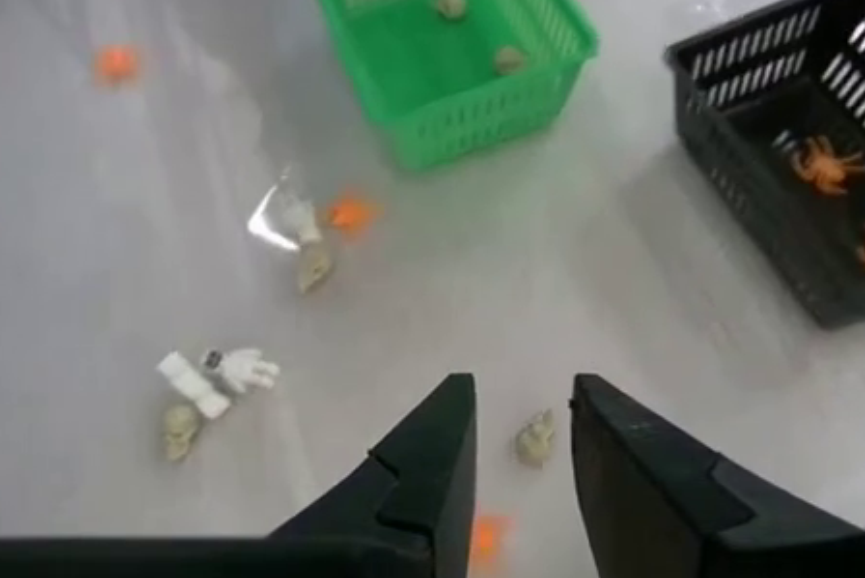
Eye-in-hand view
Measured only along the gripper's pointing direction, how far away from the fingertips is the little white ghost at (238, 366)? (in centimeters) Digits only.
15.7
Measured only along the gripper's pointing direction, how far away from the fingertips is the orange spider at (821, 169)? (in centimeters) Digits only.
22.1
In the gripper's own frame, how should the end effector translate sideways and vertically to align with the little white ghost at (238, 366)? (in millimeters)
117 to the left, 69 down
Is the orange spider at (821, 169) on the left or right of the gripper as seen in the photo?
right
